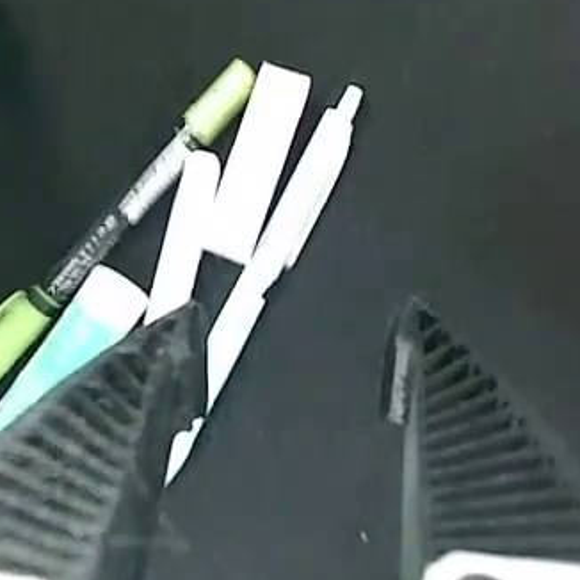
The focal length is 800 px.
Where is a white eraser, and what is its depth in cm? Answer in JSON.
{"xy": [276, 105], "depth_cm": 25.8}
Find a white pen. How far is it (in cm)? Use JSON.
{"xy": [308, 191], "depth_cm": 26.0}
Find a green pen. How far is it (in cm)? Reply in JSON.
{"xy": [11, 330], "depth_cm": 24.7}
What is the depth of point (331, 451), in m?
0.26
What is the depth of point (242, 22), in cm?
26.1
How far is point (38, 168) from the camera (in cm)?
25.9
